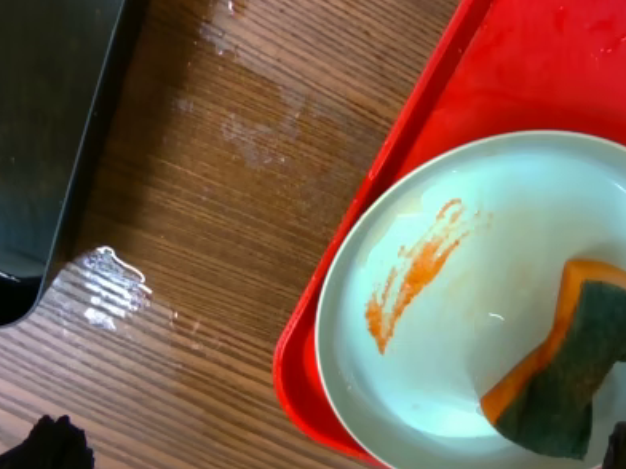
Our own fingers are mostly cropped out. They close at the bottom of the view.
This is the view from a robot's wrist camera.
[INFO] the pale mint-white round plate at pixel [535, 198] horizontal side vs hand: right
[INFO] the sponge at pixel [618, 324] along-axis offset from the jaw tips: 4.6 in
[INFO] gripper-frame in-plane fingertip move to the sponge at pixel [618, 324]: right 4.6 in and down 1.8 in
